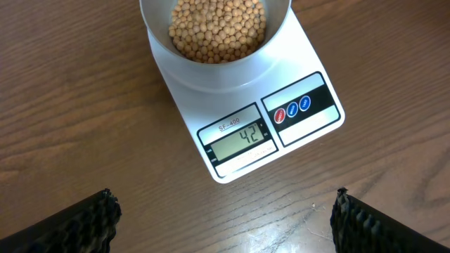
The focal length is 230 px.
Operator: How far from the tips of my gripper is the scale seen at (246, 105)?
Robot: 5.8 in from the fingertips.
